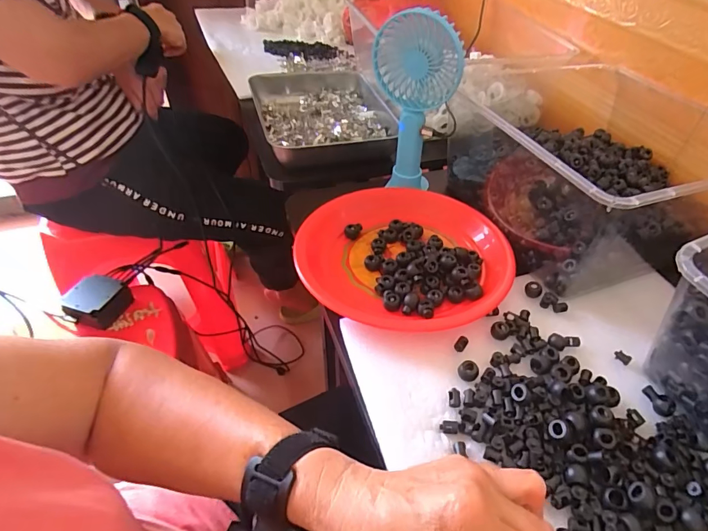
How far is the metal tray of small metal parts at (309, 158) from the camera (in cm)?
67.7
